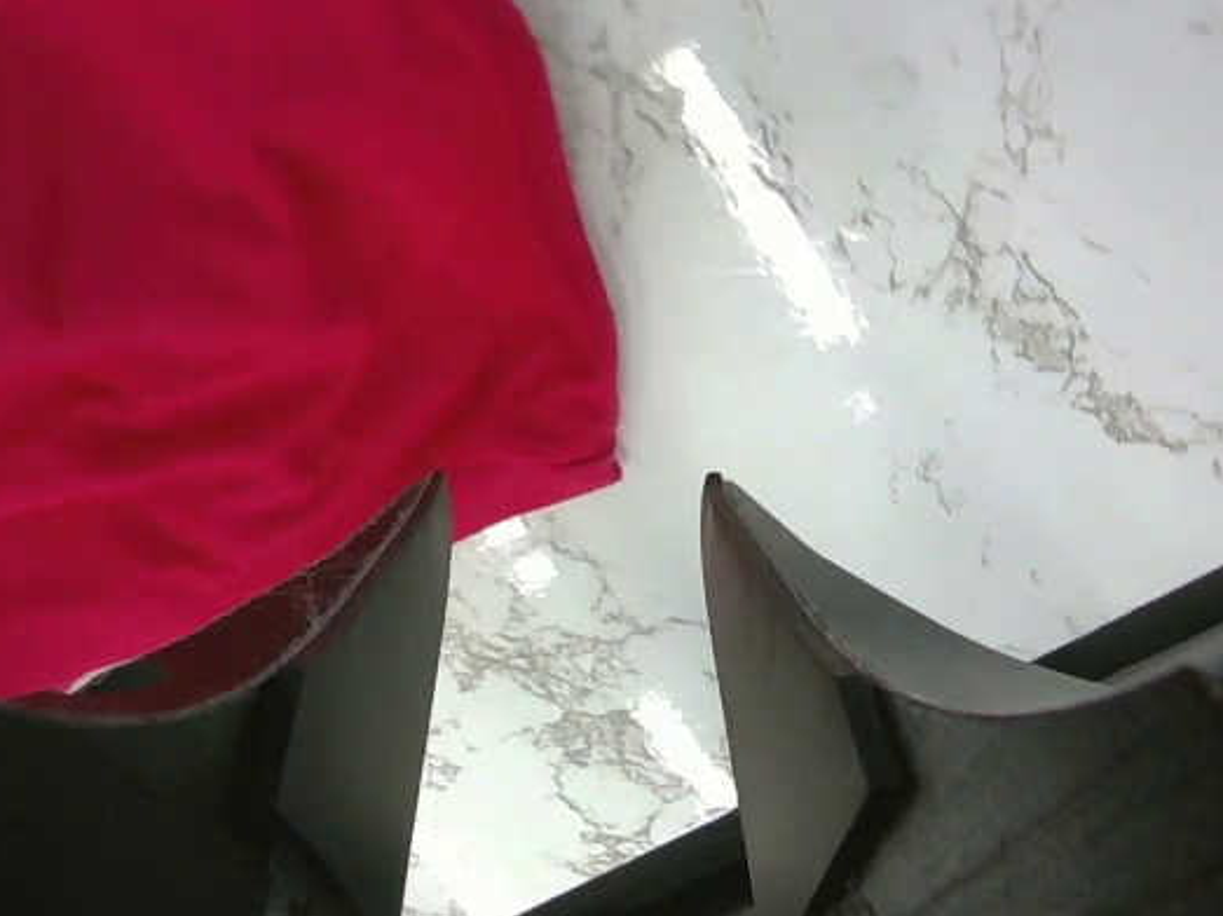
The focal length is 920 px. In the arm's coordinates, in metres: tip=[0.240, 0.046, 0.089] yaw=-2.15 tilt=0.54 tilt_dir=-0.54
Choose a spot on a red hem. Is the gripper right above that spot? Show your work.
Red hem: pixel (603, 472)
Going straight down, the gripper lands at: (581, 370)
Gap right in the picture ≈ 0.005 m
Gap up in the picture ≈ -0.028 m
Picture right, in the arm's axes = (cos(yaw), sin(yaw)) = (cos(-2.15), sin(-2.15)) = (-0.547, -0.837)
Picture up, in the arm's axes = (-sin(yaw), cos(yaw)) = (0.837, -0.547)
Move = gap right × picture right + gap up × picture up = 0.005 × (-0.547, -0.837) + (-0.028) × (0.837, -0.547) = (-0.026, 0.011) m
New position = tip + move = (0.240, 0.046) + (-0.026, 0.011) = (0.214, 0.057) m
Distance to move = √((-0.026)² + 0.011²) = 0.028 m
Lined up (within 0.02 m)? 0.028 ≥ 0.02, so no
